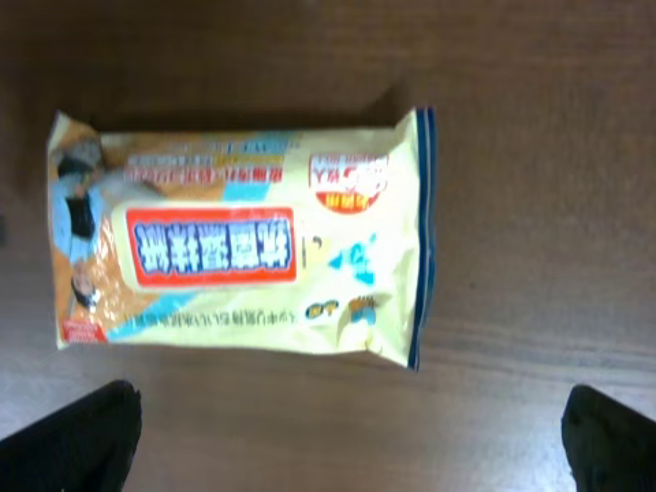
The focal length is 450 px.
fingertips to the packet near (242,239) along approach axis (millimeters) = 132
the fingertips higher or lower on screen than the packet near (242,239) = lower
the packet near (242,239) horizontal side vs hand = left
